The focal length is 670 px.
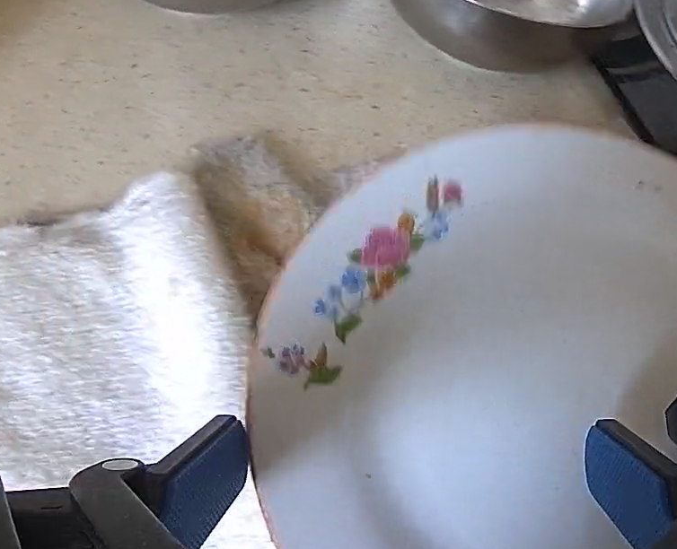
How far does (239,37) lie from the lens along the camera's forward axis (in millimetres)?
279

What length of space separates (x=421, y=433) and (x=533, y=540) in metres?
0.04

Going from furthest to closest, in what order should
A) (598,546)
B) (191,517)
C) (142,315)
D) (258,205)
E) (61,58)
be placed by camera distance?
1. (61,58)
2. (258,205)
3. (142,315)
4. (598,546)
5. (191,517)

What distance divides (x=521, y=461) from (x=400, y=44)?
20.0cm

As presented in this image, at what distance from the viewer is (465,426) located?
16.0cm

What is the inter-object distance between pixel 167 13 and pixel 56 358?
17.5 cm

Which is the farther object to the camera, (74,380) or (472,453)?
(74,380)

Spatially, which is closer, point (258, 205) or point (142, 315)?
point (142, 315)

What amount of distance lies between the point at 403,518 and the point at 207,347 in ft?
0.23

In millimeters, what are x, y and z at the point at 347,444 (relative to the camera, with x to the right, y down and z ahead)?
(2, 40, 153)

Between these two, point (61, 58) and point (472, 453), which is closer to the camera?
point (472, 453)

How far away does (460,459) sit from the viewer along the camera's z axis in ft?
0.52

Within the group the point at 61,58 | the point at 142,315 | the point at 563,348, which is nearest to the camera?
the point at 563,348

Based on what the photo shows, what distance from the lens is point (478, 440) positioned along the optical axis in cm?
15.9

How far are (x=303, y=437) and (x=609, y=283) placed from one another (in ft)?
0.30

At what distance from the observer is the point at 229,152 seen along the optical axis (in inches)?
9.30

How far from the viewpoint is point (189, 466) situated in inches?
4.57

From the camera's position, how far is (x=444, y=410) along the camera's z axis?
161mm

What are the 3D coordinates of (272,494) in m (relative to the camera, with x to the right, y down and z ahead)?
(-0.015, 0.048, 0.141)

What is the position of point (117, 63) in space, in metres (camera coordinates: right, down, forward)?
(-0.095, -0.088, 0.261)

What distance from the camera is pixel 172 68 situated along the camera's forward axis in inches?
10.35

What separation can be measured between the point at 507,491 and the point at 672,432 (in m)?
0.04

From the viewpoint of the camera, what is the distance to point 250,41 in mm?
278
